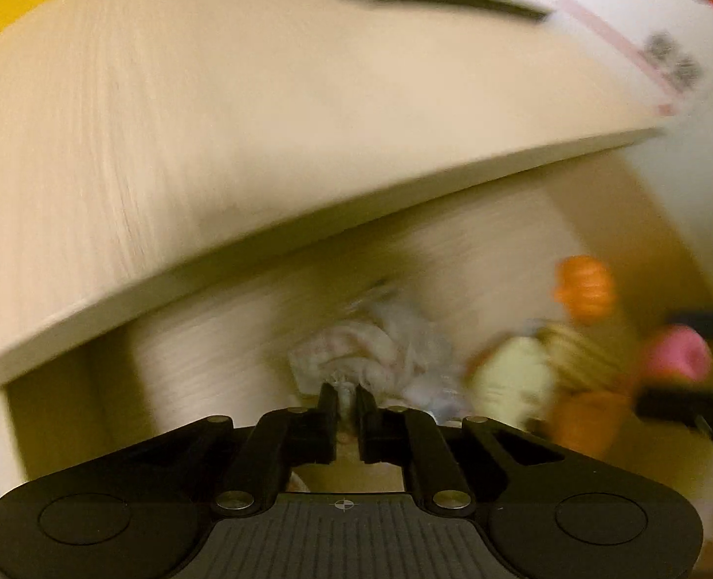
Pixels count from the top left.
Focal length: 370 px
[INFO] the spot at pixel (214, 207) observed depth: 0.108 m
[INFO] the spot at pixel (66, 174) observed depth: 0.106 m
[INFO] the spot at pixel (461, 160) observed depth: 0.136 m
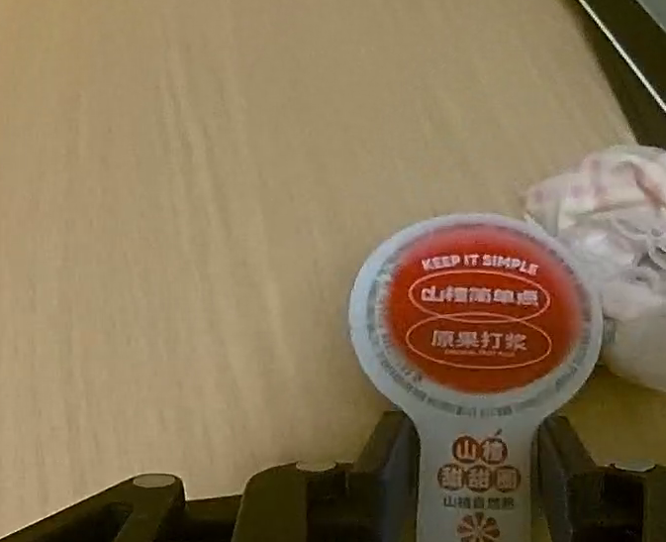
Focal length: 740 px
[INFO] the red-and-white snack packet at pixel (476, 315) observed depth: 0.144 m
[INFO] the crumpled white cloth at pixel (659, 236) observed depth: 0.158 m
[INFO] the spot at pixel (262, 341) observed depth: 0.167 m
